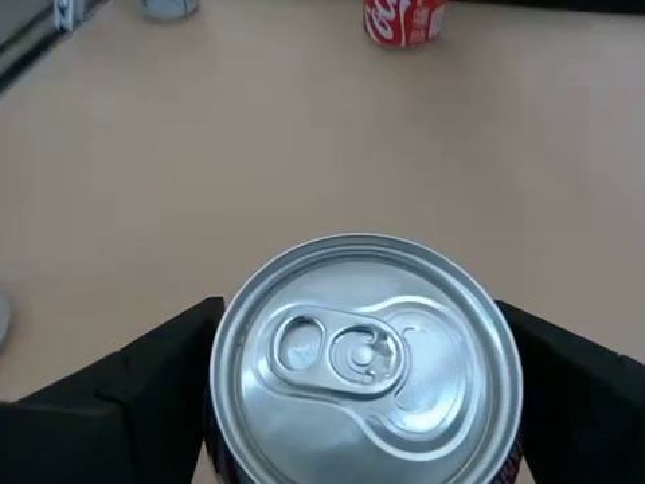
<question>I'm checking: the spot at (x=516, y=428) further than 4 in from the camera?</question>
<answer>No</answer>
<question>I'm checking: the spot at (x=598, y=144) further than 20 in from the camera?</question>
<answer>No</answer>
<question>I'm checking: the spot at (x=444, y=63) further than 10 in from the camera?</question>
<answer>Yes</answer>
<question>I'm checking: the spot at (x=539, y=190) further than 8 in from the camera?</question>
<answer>Yes</answer>
